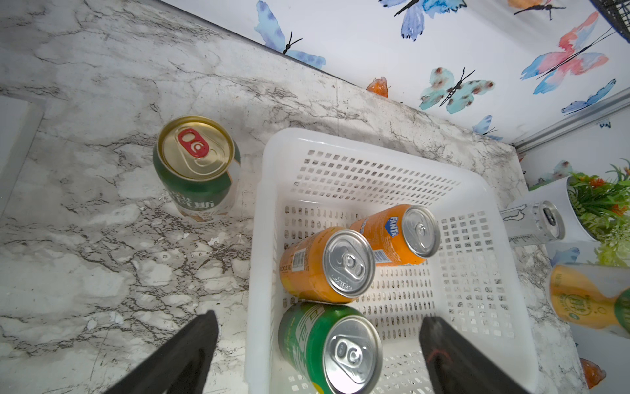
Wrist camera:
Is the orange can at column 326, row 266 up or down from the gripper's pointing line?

Move down.

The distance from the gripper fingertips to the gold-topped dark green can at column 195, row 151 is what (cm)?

The gap is 15.0 centimetres.

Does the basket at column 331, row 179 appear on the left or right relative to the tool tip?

Right.

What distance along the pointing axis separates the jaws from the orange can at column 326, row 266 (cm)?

Roughly 7.7 centimetres ahead of the tips.

